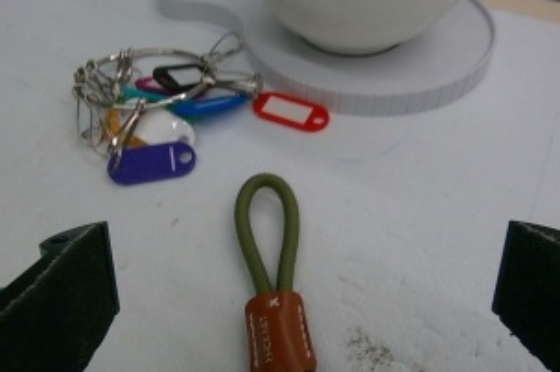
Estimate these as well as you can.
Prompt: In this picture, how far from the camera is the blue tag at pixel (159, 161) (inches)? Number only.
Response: 8.5

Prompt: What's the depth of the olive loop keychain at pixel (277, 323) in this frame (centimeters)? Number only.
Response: 15.1

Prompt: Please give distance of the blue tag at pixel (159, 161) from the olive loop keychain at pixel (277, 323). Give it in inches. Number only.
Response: 4.5

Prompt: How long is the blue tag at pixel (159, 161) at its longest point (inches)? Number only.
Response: 1.9

